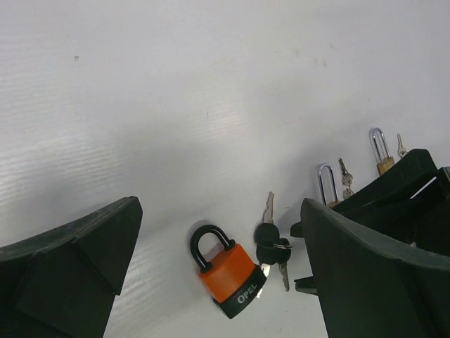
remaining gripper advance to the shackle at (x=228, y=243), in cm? 1.9 cm from the fingertips.
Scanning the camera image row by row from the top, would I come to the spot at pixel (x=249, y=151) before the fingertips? Yes.
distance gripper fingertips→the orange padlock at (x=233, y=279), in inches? 4.0 in.
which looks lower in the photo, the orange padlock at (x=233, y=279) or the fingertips In the photo, the orange padlock at (x=233, y=279) appears lower than the fingertips.
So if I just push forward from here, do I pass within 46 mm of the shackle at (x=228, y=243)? no
